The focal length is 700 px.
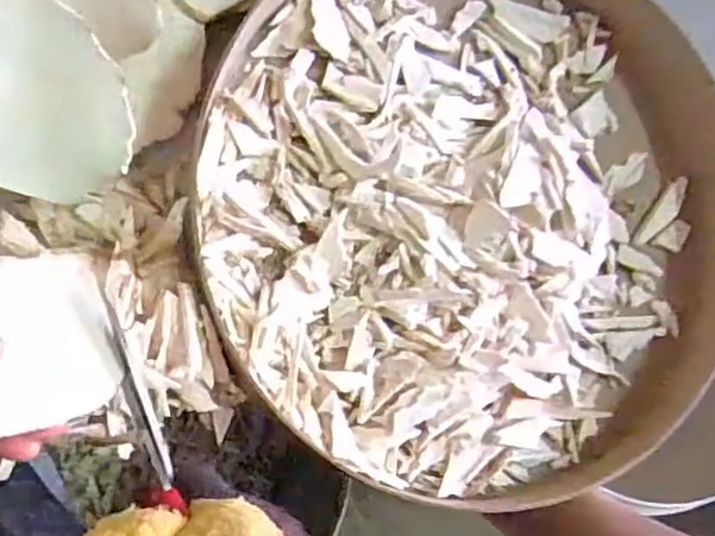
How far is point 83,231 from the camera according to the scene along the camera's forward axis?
1.119 feet

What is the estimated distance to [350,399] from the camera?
1.197 feet

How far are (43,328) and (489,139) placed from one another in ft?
0.842

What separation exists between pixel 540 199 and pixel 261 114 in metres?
0.155

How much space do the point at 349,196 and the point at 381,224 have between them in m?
0.022

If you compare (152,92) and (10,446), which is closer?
(10,446)

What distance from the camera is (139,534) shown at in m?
0.237

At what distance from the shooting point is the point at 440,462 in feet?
1.246

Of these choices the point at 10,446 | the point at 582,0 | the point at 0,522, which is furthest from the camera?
the point at 582,0

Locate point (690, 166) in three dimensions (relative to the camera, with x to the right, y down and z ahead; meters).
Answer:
(0.193, -0.056, 0.456)

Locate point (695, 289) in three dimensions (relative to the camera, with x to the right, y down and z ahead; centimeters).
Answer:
(19.5, 1.6, 44.4)

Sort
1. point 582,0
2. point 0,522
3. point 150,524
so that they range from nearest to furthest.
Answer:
point 150,524 < point 0,522 < point 582,0

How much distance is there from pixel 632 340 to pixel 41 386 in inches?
12.85

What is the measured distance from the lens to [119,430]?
1.087 ft

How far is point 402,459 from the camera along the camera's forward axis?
1.231 feet

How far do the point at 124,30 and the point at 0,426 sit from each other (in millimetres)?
206

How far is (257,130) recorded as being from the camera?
38.1cm

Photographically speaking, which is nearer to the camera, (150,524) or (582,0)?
(150,524)

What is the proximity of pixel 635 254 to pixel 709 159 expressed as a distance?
67mm

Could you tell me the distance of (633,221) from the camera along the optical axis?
0.449 m

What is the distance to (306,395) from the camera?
0.360m

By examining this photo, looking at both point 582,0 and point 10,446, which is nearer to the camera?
point 10,446

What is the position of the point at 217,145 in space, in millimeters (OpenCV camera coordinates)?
(-74, -63, 371)
